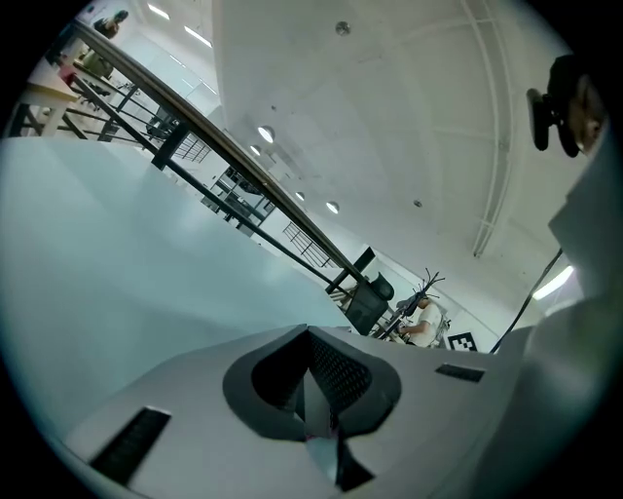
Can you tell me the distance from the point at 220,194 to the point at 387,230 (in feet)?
22.034

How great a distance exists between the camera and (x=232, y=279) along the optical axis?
0.966 feet

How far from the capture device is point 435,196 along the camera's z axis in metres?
2.424

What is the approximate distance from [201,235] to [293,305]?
321 millimetres

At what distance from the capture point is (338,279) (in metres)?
1.240

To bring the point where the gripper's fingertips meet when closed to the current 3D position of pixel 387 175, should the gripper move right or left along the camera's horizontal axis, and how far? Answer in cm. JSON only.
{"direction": "right", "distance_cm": 173.5}

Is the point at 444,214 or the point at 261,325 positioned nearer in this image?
the point at 261,325

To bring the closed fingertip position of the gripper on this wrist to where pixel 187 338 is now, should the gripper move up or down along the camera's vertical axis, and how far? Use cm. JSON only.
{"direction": "down", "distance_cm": 4.9}

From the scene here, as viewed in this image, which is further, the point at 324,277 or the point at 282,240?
the point at 282,240

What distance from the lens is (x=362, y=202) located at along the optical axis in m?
4.240

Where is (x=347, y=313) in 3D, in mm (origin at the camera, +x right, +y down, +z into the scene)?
(297, 532, 1150)

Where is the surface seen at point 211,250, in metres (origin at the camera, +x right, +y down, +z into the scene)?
(-0.237, 0.004, 0.312)

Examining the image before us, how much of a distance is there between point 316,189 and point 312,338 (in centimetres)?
566.6

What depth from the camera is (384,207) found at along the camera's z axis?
3775 millimetres

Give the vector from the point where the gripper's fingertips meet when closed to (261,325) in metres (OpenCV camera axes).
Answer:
(-0.101, 0.088, 0.140)

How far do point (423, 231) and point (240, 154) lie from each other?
441.2 cm

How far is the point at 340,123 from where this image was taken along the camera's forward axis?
8.364 feet

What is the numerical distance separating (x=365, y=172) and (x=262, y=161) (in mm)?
4233

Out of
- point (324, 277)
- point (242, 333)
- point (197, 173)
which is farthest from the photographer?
point (197, 173)

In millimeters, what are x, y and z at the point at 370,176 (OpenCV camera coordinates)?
(1471, -1809, 3302)

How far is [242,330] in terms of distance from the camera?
0.204m

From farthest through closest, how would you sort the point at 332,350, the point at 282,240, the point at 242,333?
the point at 282,240 → the point at 242,333 → the point at 332,350

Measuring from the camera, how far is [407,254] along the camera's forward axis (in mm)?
4661

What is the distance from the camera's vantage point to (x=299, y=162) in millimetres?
4585

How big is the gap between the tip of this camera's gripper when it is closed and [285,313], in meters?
0.275

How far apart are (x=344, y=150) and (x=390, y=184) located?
1.398 meters
